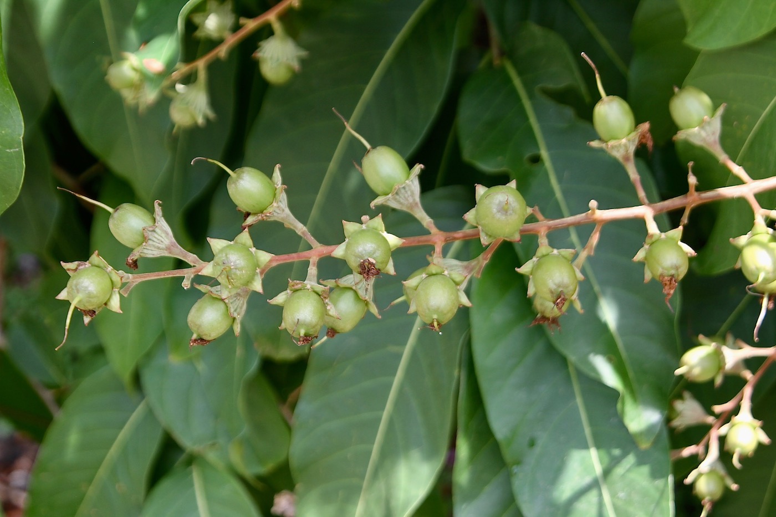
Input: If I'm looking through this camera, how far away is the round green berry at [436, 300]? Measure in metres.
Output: 0.23 metres.
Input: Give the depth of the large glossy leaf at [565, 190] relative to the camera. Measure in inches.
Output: 12 inches.
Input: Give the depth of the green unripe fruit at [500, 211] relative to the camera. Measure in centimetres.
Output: 23 centimetres.
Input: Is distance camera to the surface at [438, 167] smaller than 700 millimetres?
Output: Yes.
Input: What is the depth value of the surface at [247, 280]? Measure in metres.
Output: 0.24 metres.
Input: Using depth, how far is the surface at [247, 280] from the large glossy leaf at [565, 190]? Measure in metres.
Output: 0.13 metres.
